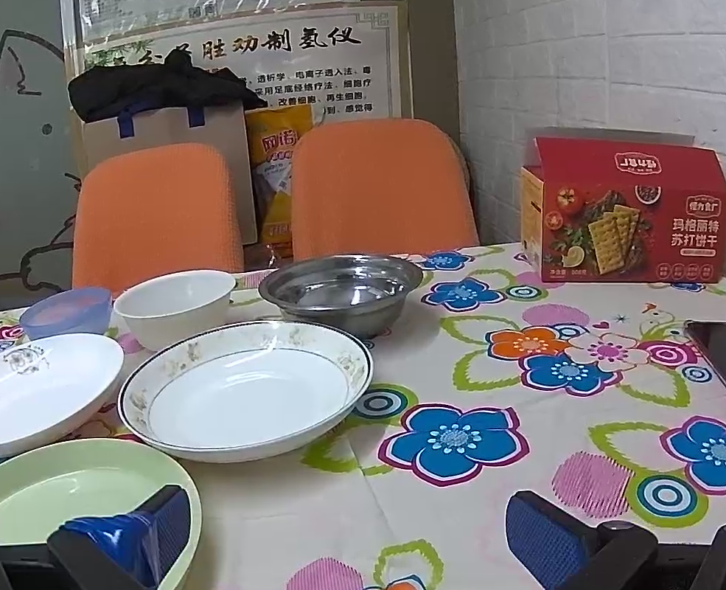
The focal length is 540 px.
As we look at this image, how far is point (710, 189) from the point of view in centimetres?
51.5

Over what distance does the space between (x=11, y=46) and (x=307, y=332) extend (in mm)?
1537

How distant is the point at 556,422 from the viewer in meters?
0.337

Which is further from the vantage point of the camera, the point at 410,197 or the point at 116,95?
the point at 116,95

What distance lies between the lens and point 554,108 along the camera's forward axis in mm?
962

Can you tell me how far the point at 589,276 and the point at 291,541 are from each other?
0.444 metres

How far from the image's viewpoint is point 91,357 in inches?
16.91

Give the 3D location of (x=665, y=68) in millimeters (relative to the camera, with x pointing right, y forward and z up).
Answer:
(403, 617, 315)

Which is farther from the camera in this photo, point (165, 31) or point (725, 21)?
point (165, 31)

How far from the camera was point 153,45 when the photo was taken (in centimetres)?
134.4

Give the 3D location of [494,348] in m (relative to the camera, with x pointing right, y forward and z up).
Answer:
(0.108, 0.443, -0.043)

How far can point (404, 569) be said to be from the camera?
0.235 meters

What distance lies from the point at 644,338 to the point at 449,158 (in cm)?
75.9

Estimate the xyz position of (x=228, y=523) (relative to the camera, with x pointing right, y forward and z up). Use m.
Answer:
(-0.073, 0.271, -0.121)

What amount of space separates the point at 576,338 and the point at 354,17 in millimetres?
1254

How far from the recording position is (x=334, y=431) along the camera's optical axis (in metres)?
0.347

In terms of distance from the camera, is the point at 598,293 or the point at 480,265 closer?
the point at 598,293

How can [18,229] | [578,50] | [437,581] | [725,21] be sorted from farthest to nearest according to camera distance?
[18,229] > [578,50] > [725,21] > [437,581]

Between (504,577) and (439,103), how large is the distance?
146.8 cm

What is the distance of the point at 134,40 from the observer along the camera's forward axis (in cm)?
133.0

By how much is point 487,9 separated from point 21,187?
140.6 cm

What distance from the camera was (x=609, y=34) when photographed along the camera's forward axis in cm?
73.2

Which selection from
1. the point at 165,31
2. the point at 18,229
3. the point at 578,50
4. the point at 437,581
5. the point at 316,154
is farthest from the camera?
the point at 18,229
